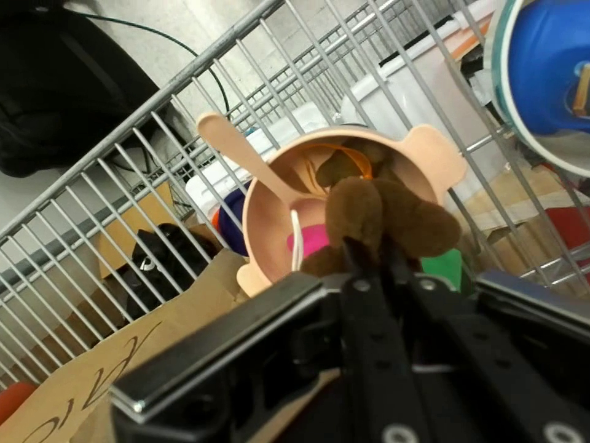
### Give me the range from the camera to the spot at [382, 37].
34.1 in.

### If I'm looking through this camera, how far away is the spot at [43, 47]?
31.7 in.

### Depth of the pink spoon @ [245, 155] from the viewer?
9.5 in.

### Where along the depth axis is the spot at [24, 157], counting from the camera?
29.6 in.

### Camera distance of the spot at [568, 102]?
8.4 in.

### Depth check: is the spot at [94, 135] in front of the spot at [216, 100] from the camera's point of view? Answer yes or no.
Yes.

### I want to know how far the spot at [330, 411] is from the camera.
3.3 in.

